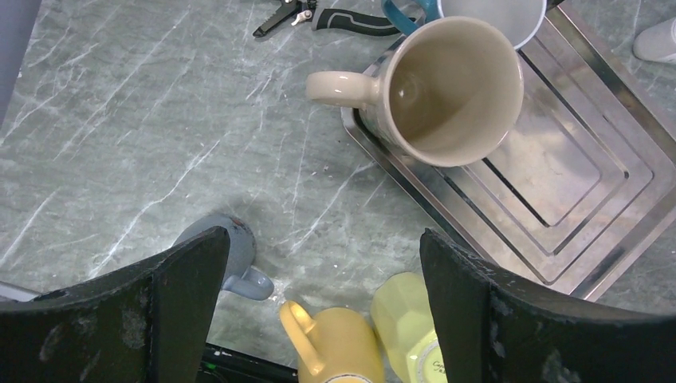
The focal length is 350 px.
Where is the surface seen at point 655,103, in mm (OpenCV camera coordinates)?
(351, -100, 376)

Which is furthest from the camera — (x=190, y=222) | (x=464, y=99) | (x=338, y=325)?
(x=190, y=222)

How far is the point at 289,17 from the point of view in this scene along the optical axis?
343 mm

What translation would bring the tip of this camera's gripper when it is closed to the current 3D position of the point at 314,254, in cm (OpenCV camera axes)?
(-1.7, 4.5, 20.8)

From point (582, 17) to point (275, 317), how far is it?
0.46 metres

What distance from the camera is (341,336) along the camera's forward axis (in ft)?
1.00

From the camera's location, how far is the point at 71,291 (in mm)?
80

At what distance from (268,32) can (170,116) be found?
5.08 inches

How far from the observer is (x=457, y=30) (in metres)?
0.21

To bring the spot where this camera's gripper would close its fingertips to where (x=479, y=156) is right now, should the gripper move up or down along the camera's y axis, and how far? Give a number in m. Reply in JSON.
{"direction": "up", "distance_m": 0.041}

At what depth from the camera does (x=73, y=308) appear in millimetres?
64

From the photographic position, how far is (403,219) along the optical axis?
36.3cm

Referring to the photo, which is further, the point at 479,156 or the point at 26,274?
the point at 26,274

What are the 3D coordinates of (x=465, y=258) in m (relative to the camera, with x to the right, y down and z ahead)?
(0.039, 0.020, 0.105)

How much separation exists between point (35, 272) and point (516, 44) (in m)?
0.48

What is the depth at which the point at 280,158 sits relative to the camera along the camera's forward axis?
35.1 cm

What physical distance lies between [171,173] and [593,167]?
44.8cm

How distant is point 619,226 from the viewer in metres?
0.38

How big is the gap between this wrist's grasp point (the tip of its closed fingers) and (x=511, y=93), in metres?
0.16

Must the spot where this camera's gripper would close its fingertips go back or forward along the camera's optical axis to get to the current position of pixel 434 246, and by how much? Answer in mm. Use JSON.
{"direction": "back", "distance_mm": 22}

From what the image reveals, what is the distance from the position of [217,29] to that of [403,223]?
10.73 inches

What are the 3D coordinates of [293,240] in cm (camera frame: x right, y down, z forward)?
(-4.5, 4.8, 35.6)

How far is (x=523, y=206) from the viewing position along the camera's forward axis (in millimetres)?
370

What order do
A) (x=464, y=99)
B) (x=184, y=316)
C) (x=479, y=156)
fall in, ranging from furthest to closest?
(x=464, y=99), (x=479, y=156), (x=184, y=316)

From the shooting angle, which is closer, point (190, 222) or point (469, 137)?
point (469, 137)

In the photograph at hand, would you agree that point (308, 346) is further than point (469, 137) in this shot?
Yes

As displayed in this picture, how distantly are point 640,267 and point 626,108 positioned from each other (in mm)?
179
